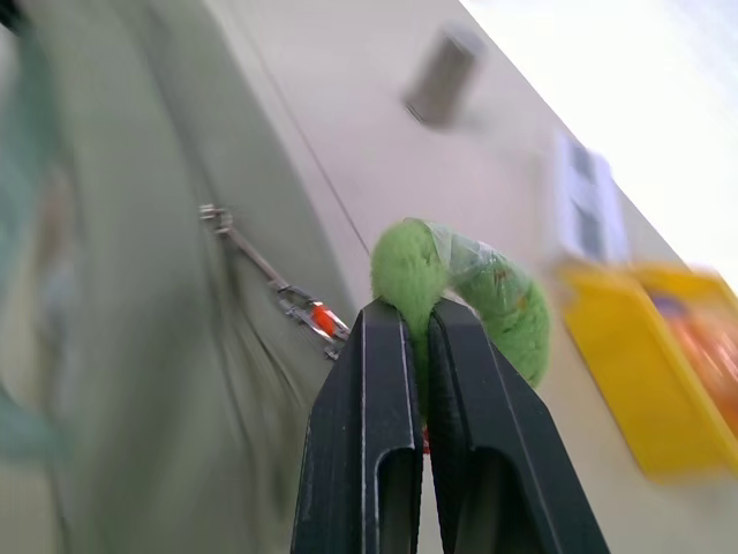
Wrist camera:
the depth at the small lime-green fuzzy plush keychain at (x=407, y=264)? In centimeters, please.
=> 9 cm
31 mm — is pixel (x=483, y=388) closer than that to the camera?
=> no
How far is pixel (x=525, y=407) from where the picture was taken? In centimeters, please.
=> 6 cm
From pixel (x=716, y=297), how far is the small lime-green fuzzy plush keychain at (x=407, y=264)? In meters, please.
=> 0.38 m
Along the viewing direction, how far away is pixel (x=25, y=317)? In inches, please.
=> 8 in
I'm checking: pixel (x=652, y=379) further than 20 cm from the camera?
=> yes
